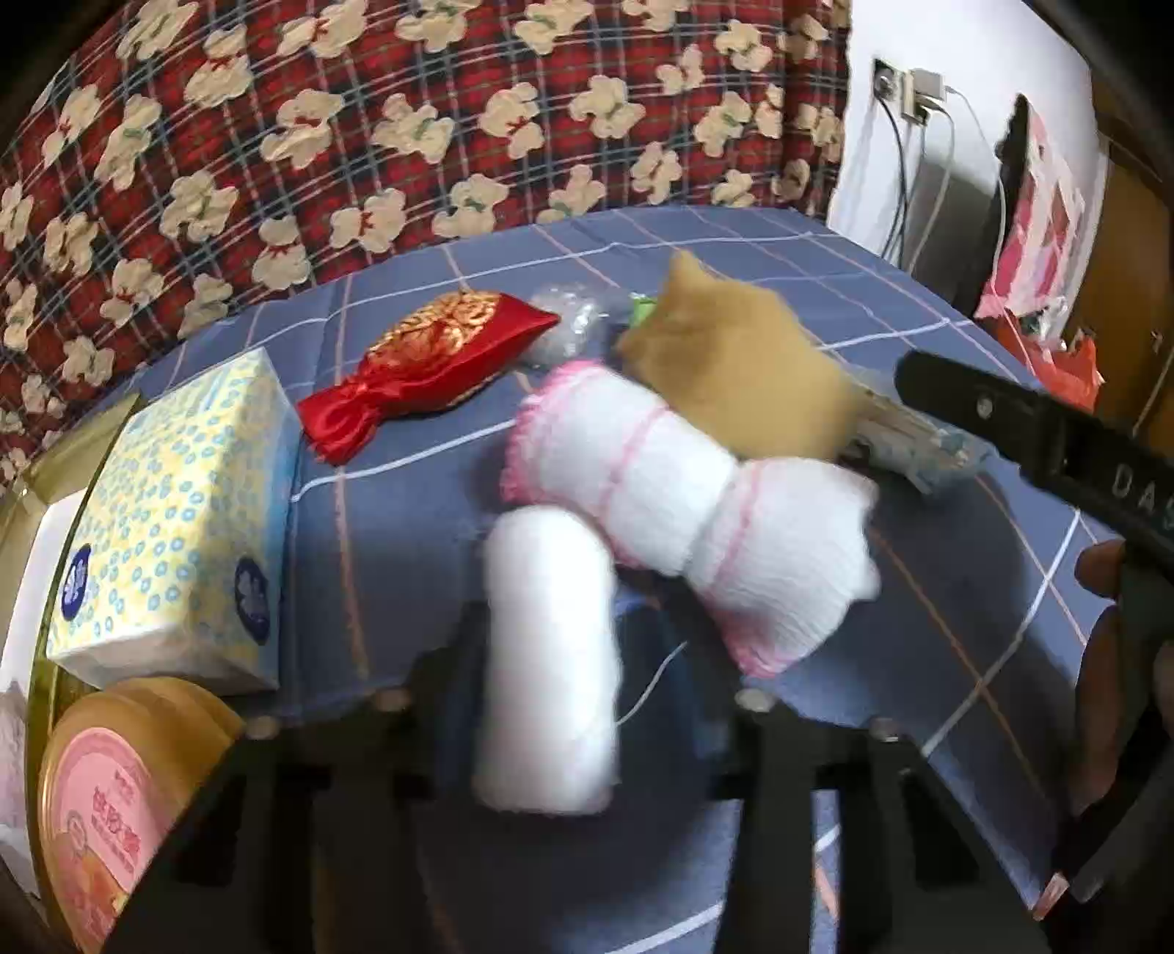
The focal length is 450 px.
Prompt: Let me know the depth of the tan cloth at column 742, row 375. (in meters)
Response: roughly 0.101 m

Prompt: Looking at the picture, what's the actual width of the white rolled cloth at column 547, row 661 (meters)?
Response: roughly 0.031 m

Prompt: Tell me the distance from the camera to the red satin pouch. (in meters)
Response: roughly 0.171 m

Prompt: Depth check: which is nearer the camera, the pink-trimmed white towel roll or the blue checked tablecloth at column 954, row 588?
Response: the pink-trimmed white towel roll

